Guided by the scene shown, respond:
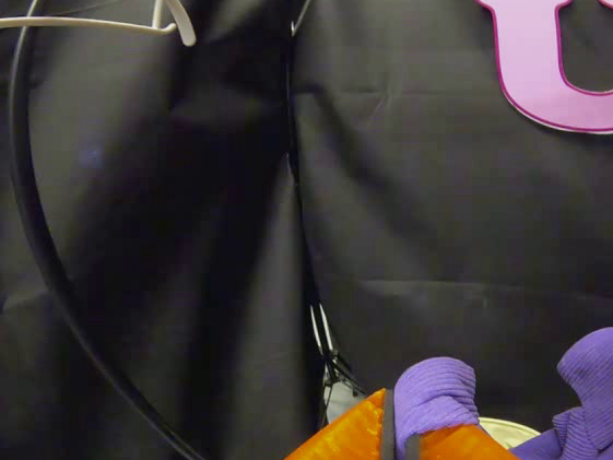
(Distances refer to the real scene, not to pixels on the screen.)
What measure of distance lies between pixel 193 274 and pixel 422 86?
17.43 inches

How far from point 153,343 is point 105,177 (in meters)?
0.240

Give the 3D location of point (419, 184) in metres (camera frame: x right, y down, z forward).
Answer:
(0.166, -0.079, 0.499)

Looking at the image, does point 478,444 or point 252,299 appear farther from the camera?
point 252,299

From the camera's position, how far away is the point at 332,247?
0.623 m

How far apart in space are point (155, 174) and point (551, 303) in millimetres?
603

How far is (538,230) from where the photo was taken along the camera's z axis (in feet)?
1.381

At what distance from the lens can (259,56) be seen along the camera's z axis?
0.493 metres

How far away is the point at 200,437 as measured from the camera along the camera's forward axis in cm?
45.6

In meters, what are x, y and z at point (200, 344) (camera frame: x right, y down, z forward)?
(-0.163, 0.184, 0.473)

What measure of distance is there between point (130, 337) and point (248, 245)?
0.243 meters

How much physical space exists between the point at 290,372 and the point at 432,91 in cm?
59.6

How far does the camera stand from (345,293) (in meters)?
0.645

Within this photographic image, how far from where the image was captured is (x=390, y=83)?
1.565 feet

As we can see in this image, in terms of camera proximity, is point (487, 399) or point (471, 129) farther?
point (487, 399)

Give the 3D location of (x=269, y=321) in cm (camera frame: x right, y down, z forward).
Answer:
(-7.0, 17.7, 58.6)

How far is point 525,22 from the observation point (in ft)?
1.126

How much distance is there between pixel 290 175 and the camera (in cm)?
60.5

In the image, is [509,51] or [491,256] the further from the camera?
[491,256]

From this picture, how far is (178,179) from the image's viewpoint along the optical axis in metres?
0.424

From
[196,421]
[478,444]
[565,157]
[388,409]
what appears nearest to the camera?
[478,444]

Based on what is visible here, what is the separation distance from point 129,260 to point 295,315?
1.080 feet

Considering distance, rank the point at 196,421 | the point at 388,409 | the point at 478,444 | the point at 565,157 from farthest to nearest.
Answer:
1. the point at 196,421
2. the point at 565,157
3. the point at 388,409
4. the point at 478,444
